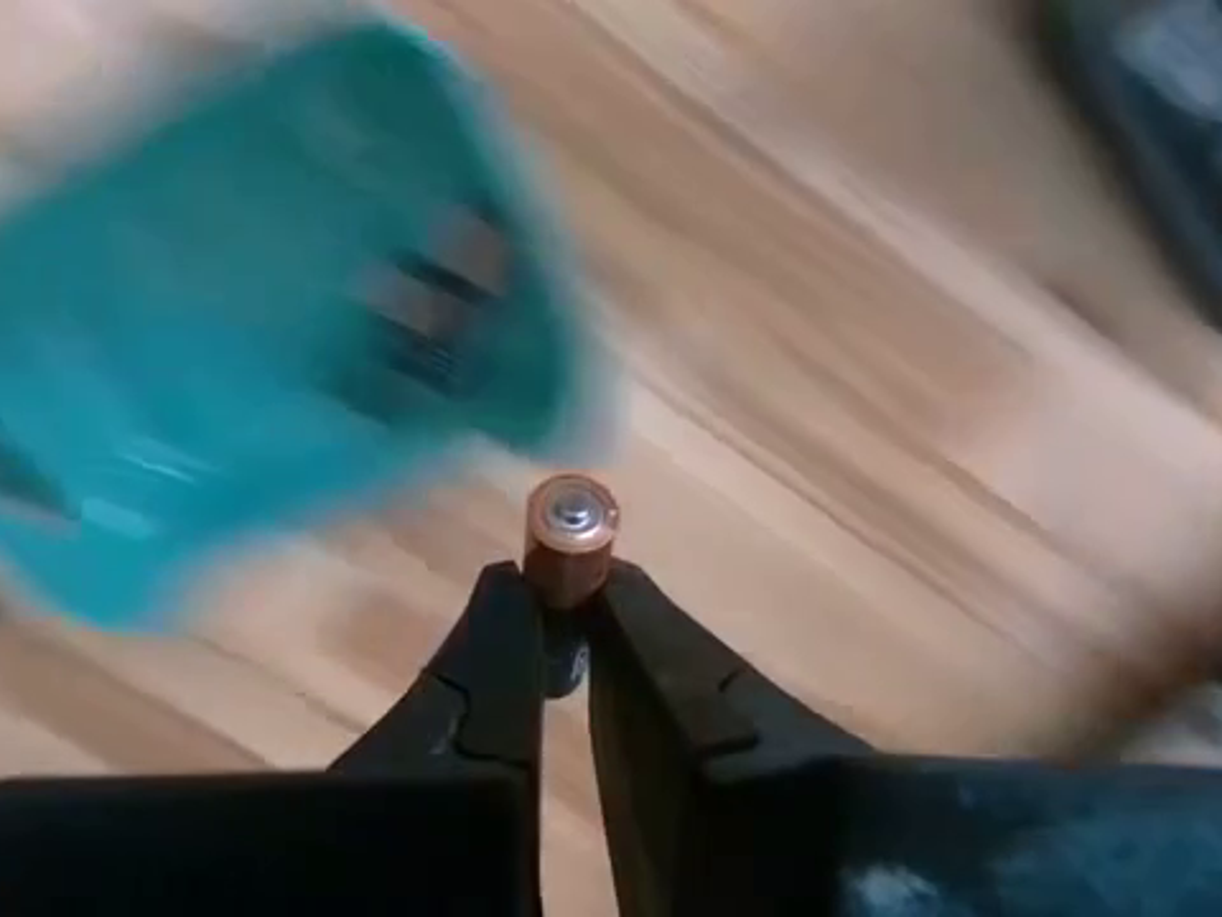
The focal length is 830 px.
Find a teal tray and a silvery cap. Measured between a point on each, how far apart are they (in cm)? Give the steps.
Teal tray: pixel (217, 304), depth ~ 23.4 cm
Silvery cap: pixel (574, 520), depth ~ 8.9 cm
Offset across the image ~ 10.0 cm
Depth offset = 23.4 - 8.9 = 14.5 cm
Straight-line distance = sqrt(offset across the image**2 + depth offset**2) = sqrt(10.0**2 + 14.5**2) = 17.6 cm
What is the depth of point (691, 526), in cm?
24.0
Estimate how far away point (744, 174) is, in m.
0.205
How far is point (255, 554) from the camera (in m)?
0.263
